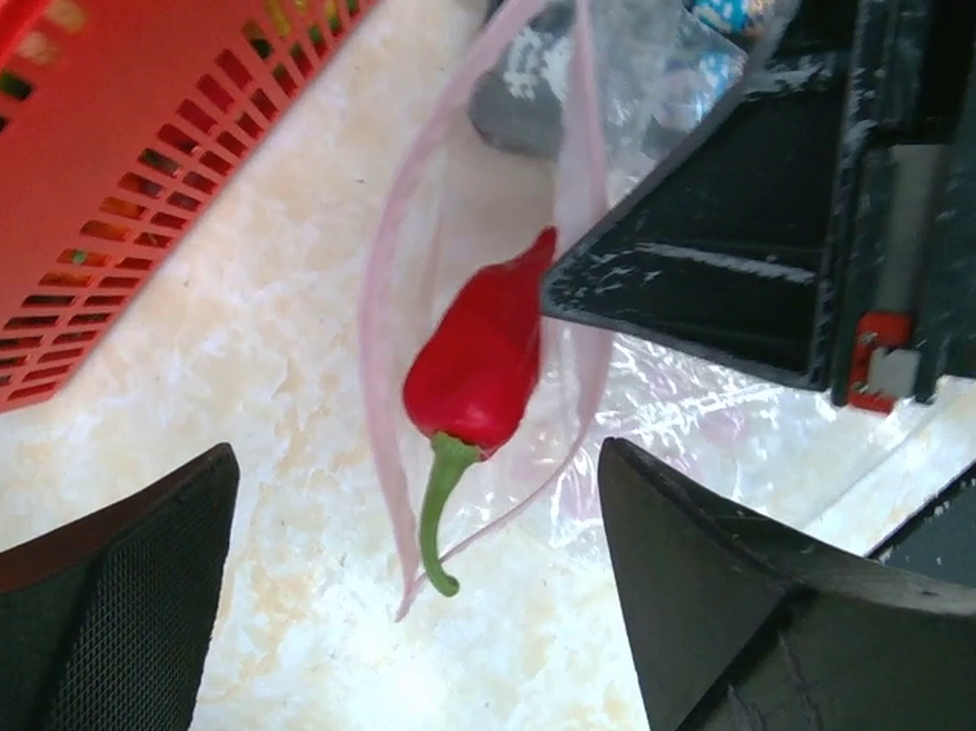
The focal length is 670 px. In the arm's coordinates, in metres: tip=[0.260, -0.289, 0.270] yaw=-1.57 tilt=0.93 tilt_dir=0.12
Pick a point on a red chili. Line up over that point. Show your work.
Red chili: at (471, 377)
Going straight down, the gripper lands at: (456, 437)
Error right in the picture ≈ 0.005 m
Error up in the picture ≈ 0.021 m
Picture right, in the arm's axes = (cos(yaw), sin(yaw)) = (cos(-1.57), sin(-1.57)) = (0.001, -1.000)
Picture up, in the arm's axes = (-sin(yaw), cos(yaw)) = (1.000, 0.001)
Move = error right · picture right + error up · picture up = 0.005 · (0.001, -1.000) + 0.021 · (1.000, 0.001) = (0.021, -0.005) m
New position = tip + move = (0.260, -0.289) + (0.021, -0.005) = (0.281, -0.294) m
Distance to move = √(0.021² + (-0.005)²) = 0.022 m
Lined up already (within 0.02 m)? 0.022 ≥ 0.02, so no
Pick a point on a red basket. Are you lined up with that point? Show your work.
Red basket: at (42, 206)
Going straight down, the gripper lands at: (456, 437)
Error right in the picture ≈ -0.181 m
Error up in the picture ≈ 0.095 m
Picture right, in the arm's axes = (cos(yaw), sin(yaw)) = (cos(-1.57), sin(-1.57)) = (0.001, -1.000)
Picture up, in the arm's axes = (-sin(yaw), cos(yaw)) = (1.000, 0.001)
Move = error right · picture right + error up · picture up = -0.181 · (0.001, -1.000) + 0.095 · (1.000, 0.001) = (0.095, 0.181) m
New position = tip + move = (0.260, -0.289) + (0.095, 0.181) = (0.355, -0.108) m
Distance to move = √(0.095² + 0.181²) = 0.204 m
Lined up (within 0.02 m)? 0.204 ≥ 0.02, so no
